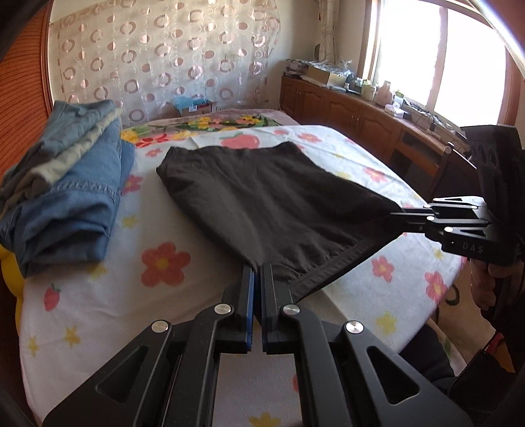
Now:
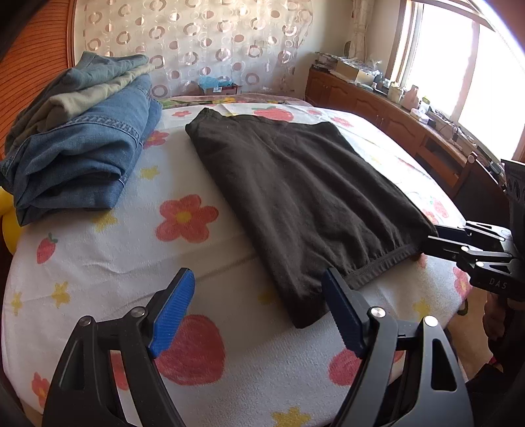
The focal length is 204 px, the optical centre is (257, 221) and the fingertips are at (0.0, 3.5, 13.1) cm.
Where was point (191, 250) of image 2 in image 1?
[172, 292]
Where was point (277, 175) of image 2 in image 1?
[238, 208]
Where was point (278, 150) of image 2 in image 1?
[239, 182]
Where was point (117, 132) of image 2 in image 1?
[95, 195]
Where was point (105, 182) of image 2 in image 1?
[92, 239]
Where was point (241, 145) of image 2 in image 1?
[205, 181]
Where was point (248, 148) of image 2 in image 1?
[212, 184]
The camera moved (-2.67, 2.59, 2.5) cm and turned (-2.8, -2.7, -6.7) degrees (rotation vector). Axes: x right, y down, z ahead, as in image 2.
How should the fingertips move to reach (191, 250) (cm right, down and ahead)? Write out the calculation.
Same point in image 1: (172, 292)
Lens distortion: too large to triangulate
Estimated depth ~ 14.5 cm
Right of the camera ~ -4.9 cm
Down from the camera ~ 2.1 cm
From the fingertips = (right, down, depth) - fingertips = (-4.9, 2.1, 14.5) - (0.0, 3.5, 13.1) = (-4.9, -1.4, 1.4) cm
Is that point where the fingertips would close? no
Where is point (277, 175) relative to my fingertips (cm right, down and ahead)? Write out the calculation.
Same point in image 1: (238, 208)
Lens distortion: small
With the camera's turn undone = (238, 208) rotated by (2.8, 2.7, 6.7) degrees = (250, 196)
Shift in x = 250 - 277 = -27 px
Pixels from centre = 250 - 257 = -7 px
Depth = (focal length * move right - pixels from centre * move ahead) / shift = (204 * (-2.67) - (-7) * 2.5) / (-27) = (-544.68 - (-17.5)) / (-27) = -527.18 / (-27) = 19.5 cm
Right of the camera = (x - centre x) * depth / focal length = (277 - 257) * 19.5 / 204 = 1.9 cm
Down from the camera = (y - centre y) * depth / focal length = (175 - 221) * 19.5 / 204 = -4.4 cm
From the fingertips = (right, down, depth) - fingertips = (1.9, -4.4, 19.5) - (0.0, 3.5, 13.1) = (1.9, -7.9, 6.4) cm
Is that point where the fingertips would close? no
